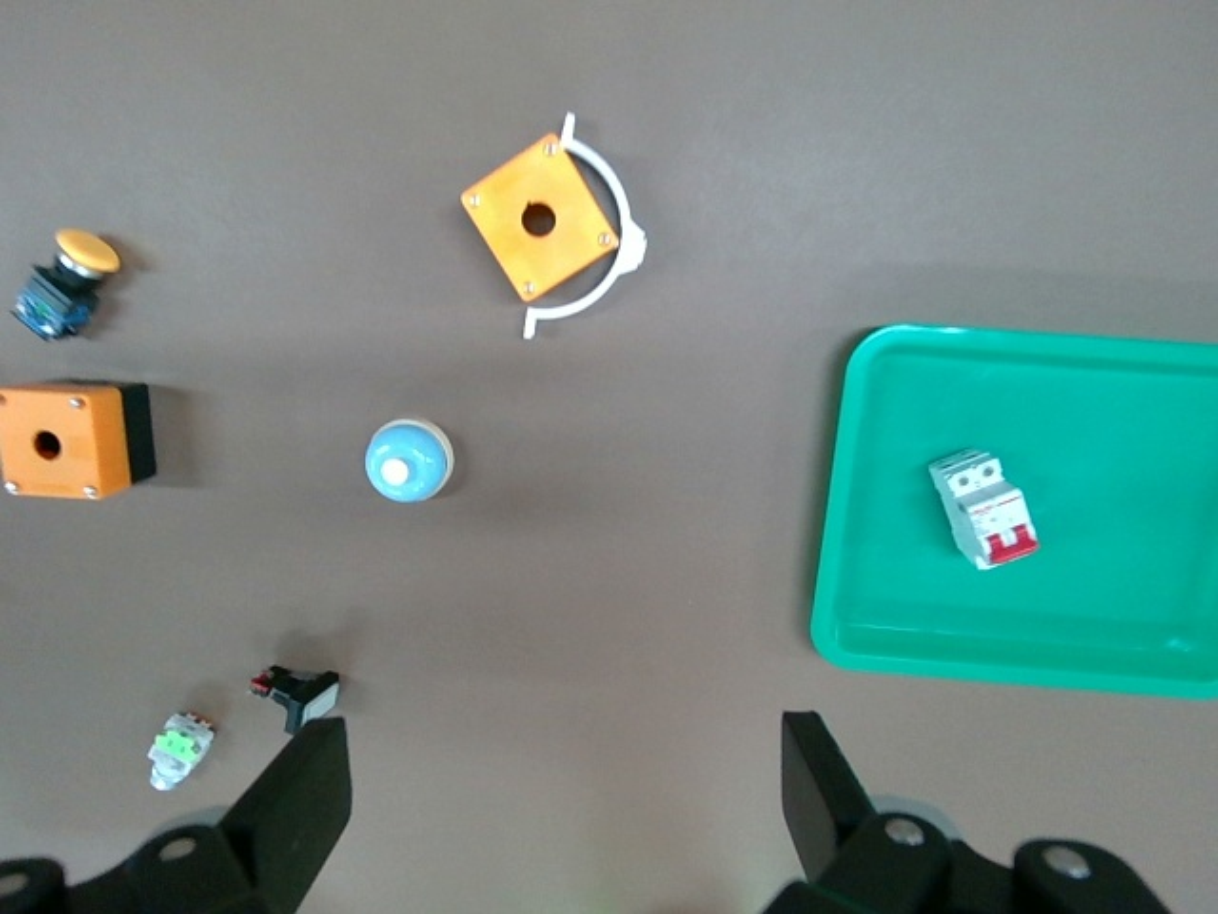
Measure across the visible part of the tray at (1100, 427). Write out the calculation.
Actual size: about 26.3 cm
Edges: (1012, 682), (1035, 334)
Apparent size = sqrt((1035 - 1012)^2 + (682 - 334)^2) = 349 px
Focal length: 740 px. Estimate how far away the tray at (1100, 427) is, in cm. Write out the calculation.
Distance = focal length * actual size / apparent size = 740 * 26.3 / 349 = 55.8 cm
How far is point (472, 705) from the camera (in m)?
0.621
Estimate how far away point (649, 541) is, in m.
0.575
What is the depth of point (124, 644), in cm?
62.7
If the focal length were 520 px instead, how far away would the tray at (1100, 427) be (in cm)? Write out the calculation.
Distance = focal length * actual size / apparent size = 520 * 26.3 / 349 = 39.2 cm
